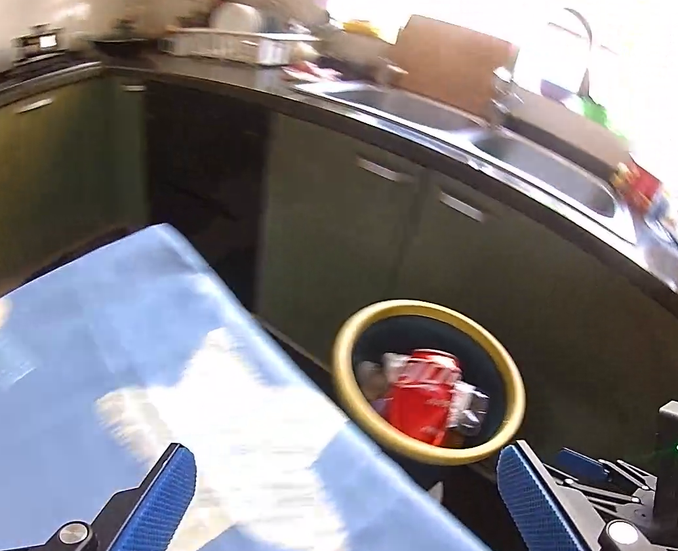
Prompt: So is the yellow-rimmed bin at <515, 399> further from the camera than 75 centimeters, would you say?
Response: no

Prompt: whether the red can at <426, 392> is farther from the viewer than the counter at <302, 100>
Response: no

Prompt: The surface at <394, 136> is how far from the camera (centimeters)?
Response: 73.5 centimeters

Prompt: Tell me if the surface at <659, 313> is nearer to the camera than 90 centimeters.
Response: yes

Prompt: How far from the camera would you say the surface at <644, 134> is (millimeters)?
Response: 856 millimeters

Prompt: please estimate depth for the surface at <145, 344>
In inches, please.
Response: 13.5 inches

